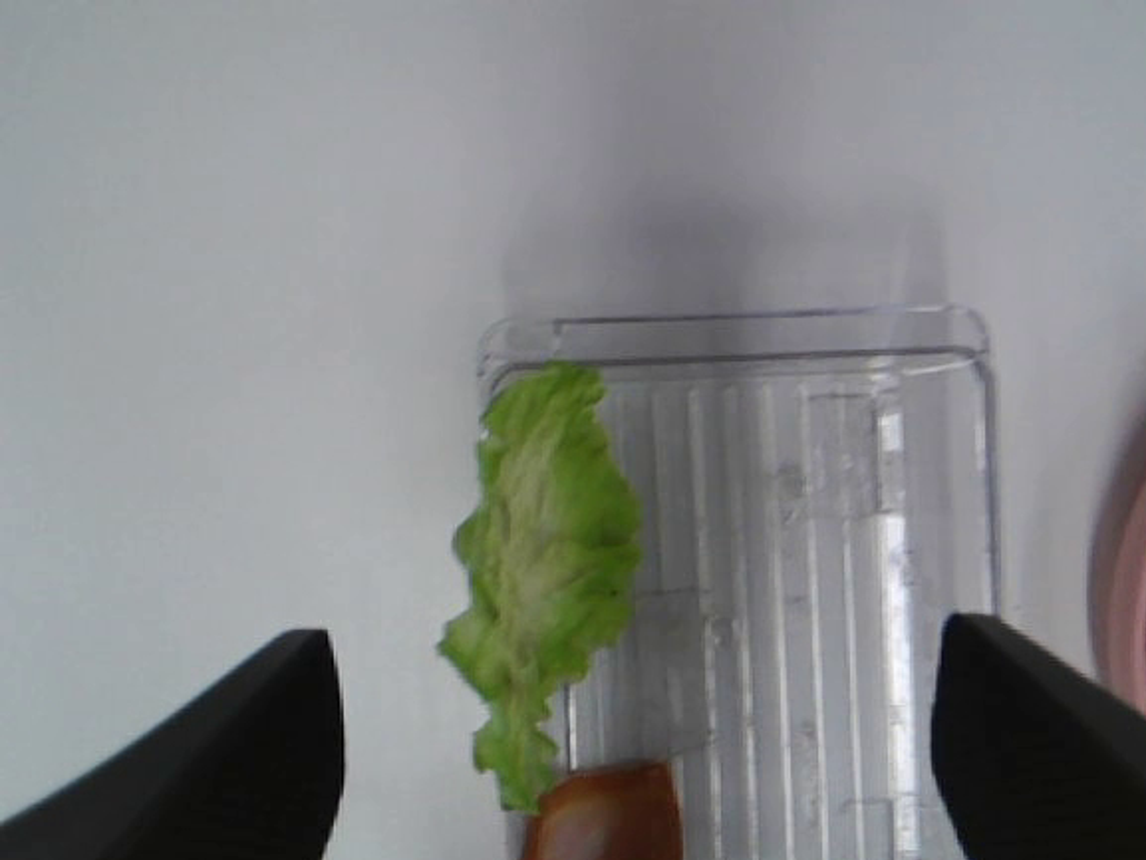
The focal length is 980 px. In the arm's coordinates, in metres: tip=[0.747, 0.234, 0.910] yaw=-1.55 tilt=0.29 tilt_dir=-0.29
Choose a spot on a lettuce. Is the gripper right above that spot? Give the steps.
Lettuce: at (549, 551)
Spot straight below the gripper: (570, 496)
Error right in the image: about -0.006 m
Error up in the image: about -0.015 m
Image right, in the arm's axes = (cos(yaw), sin(yaw)) = (cos(-1.55), sin(-1.55)) = (0.021, -1.000)
Image up, in the arm's axes = (-sin(yaw), cos(yaw)) = (1.000, 0.021)
Move = error right * image right + error up * image up = -0.006 * (0.021, -1.000) + (-0.015) * (1.000, 0.021) = (-0.015, 0.006) m
Target = tip + move = (0.747, 0.234) + (-0.015, 0.006) = (0.732, 0.240) m
Length of the move = sqrt((-0.015)^2 + 0.006^2) = 0.016 m
Lined up (within 0.02 m)? 0.016 < 0.02, so yes
